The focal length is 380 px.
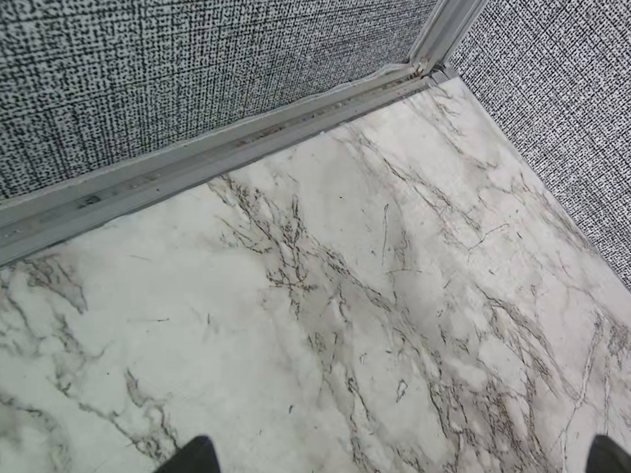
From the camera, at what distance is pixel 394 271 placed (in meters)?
0.316

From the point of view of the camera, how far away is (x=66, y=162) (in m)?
0.311

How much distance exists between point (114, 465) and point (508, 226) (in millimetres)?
374

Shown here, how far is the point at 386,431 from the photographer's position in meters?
0.259

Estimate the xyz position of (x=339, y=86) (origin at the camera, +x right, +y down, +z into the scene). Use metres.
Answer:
(0.033, -0.167, 0.452)

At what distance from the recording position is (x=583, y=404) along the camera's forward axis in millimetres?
314

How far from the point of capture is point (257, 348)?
26.1 centimetres

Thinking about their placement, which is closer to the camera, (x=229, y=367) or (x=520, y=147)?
(x=229, y=367)

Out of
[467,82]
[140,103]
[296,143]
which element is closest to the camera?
[140,103]

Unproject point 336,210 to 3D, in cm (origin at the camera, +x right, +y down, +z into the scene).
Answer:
(2.1, -2.1, 32.4)

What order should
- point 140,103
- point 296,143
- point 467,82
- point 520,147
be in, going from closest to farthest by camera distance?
point 140,103, point 296,143, point 520,147, point 467,82

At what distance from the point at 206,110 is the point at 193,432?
24.6 cm

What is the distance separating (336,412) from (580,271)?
33.0 cm

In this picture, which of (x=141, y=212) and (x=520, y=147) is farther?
(x=520, y=147)

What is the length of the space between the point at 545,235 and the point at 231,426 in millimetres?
367

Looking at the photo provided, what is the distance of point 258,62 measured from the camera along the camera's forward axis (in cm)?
34.8

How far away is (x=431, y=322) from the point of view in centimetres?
30.6

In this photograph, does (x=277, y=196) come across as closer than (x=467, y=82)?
Yes

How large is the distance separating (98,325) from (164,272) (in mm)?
42

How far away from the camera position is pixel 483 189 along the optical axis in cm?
39.5

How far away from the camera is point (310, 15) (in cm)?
34.2

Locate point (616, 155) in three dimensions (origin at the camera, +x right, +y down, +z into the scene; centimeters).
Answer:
(36.8, -9.5, 39.7)

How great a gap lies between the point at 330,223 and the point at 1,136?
0.206 metres
